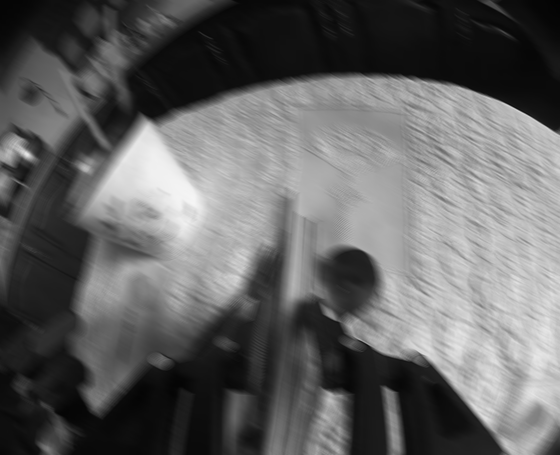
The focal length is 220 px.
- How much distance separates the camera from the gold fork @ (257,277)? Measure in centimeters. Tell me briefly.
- Looks like 15.4cm.
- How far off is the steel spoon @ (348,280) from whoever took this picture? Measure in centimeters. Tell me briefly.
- Depth: 12.2cm.
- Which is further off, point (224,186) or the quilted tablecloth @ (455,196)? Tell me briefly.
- I'd go with point (224,186).
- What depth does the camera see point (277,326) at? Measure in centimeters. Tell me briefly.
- 13.0cm.
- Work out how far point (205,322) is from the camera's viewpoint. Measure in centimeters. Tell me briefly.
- I'd estimate 15.1cm.
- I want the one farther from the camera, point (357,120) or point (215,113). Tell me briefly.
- Farther: point (215,113)
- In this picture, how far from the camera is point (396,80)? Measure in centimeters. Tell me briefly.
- Point (396,80) sits about 12.6cm away.
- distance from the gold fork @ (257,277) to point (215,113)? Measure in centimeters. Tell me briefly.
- 19.1cm or so.
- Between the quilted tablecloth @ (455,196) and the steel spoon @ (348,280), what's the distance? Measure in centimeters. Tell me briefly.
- I'd say 10.6cm.
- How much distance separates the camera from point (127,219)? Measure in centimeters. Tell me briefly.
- Approximately 13.5cm.
